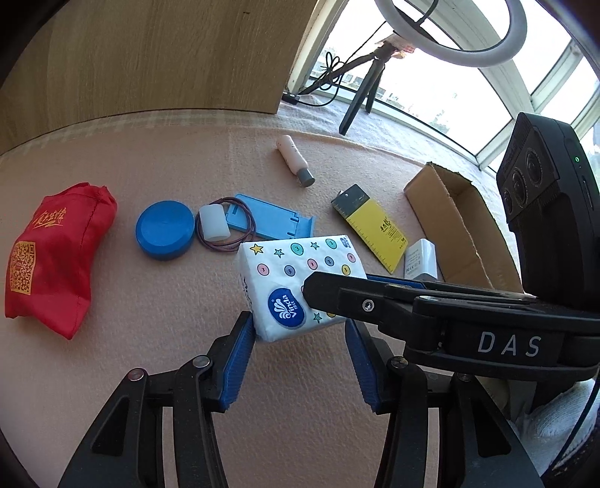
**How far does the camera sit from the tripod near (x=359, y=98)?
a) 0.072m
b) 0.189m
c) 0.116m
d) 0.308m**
d

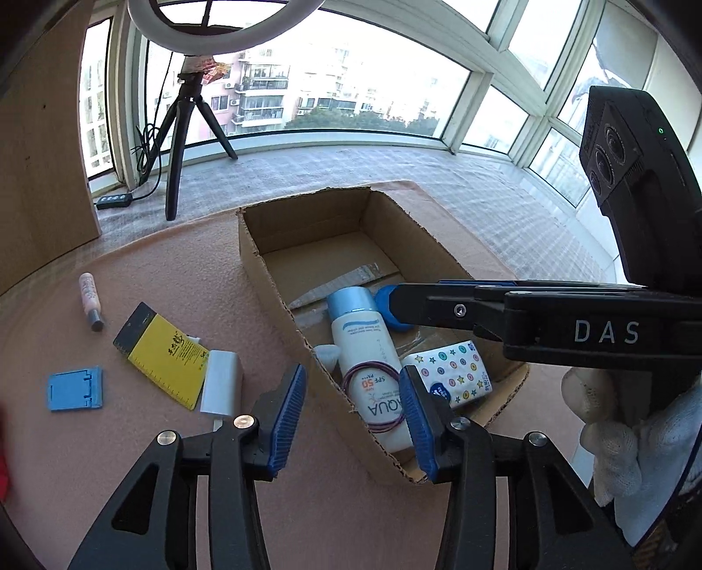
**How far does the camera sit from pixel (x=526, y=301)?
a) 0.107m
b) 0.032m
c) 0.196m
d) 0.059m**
d

